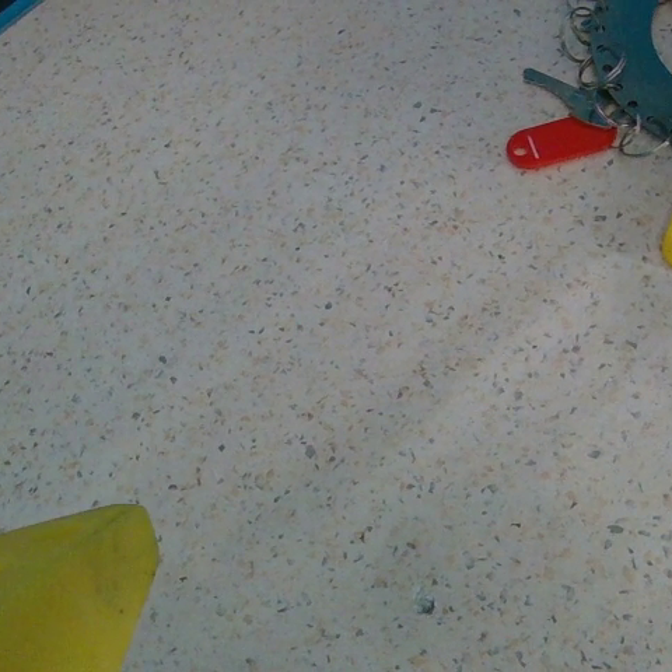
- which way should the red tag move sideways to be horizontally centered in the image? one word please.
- left
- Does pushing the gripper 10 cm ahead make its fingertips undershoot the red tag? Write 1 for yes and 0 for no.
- 1
